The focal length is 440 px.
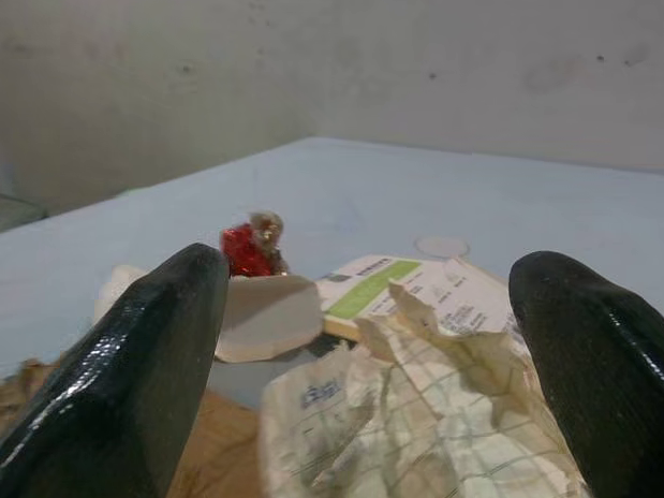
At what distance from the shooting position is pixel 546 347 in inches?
3.39

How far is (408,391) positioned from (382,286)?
111 millimetres

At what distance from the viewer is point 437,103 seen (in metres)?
0.838

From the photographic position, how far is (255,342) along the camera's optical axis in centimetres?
26.4

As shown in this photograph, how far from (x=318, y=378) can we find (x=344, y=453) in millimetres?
31

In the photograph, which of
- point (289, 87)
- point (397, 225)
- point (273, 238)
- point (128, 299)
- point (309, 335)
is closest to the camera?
point (128, 299)

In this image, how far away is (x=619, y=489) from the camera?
6.7cm

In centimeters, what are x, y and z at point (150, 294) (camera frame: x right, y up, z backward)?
(-2.9, -0.7, -7.0)

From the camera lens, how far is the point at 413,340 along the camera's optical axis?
0.643 feet

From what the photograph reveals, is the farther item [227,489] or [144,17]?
[144,17]

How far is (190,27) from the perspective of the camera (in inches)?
36.55

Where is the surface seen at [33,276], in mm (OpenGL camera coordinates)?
(-245, -22, -358)

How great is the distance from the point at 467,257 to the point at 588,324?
1.027 ft

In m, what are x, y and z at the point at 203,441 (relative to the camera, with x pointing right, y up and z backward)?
(-0.058, -0.086, -0.197)

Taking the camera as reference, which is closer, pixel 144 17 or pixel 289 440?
pixel 289 440

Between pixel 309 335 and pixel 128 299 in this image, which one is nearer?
pixel 128 299

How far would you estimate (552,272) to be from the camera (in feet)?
0.284

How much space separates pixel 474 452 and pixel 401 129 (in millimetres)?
778

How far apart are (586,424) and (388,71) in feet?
2.803

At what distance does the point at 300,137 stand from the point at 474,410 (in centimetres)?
81.8

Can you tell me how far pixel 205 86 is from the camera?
0.965 m

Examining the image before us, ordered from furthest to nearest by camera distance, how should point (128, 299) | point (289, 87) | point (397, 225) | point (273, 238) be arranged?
point (289, 87)
point (397, 225)
point (273, 238)
point (128, 299)

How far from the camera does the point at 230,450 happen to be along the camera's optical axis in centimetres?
19.5
